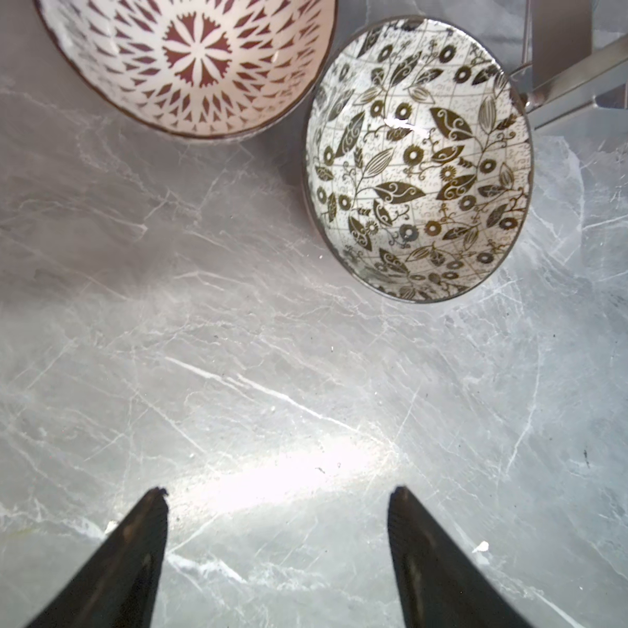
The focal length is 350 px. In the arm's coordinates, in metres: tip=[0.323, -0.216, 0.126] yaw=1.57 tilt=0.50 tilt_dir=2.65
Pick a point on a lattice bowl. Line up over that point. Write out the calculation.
Lattice bowl: pixel (191, 59)
Where the gripper would land: (233, 396)
Error right in the image ≈ -0.021 m
Error up in the image ≈ 0.163 m
Image right, in the arm's axes = (cos(yaw), sin(yaw)) = (cos(1.57), sin(1.57)) = (0.001, 1.000)
Image up, in the arm's axes = (-sin(yaw), cos(yaw)) = (-1.000, 0.001)
Move = error right × image right + error up × image up = -0.021 × (0.001, 1.000) + 0.163 × (-1.000, 0.001) = (-0.163, -0.021) m
Goal = tip + move = (0.323, -0.216) + (-0.163, -0.021) = (0.160, -0.237) m
Distance to move = √((-0.163)² + (-0.021)²) = 0.164 m
Lined up before the move (within 0.02 m)? 0.164 ≥ 0.02, so no
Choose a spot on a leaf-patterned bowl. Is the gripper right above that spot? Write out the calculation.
Leaf-patterned bowl: pixel (420, 157)
Where the gripper would land: (233, 396)
Error right in the image ≈ 0.109 m
Error up in the image ≈ 0.129 m
Image right, in the arm's axes = (cos(yaw), sin(yaw)) = (cos(1.57), sin(1.57)) = (0.001, 1.000)
Image up, in the arm's axes = (-sin(yaw), cos(yaw)) = (-1.000, 0.001)
Move = error right × image right + error up × image up = 0.109 × (0.001, 1.000) + 0.129 × (-1.000, 0.001) = (-0.129, 0.109) m
Goal = tip + move = (0.323, -0.216) + (-0.129, 0.109) = (0.194, -0.107) m
Distance to move = √((-0.129)² + 0.109²) = 0.169 m
Lined up (within 0.02 m)? 0.169 ≥ 0.02, so no
